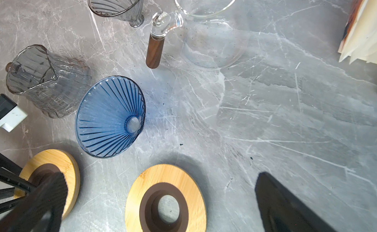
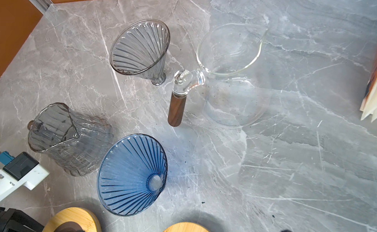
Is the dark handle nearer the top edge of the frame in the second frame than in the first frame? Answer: no
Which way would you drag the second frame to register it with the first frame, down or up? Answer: up
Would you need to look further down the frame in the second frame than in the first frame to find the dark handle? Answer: yes
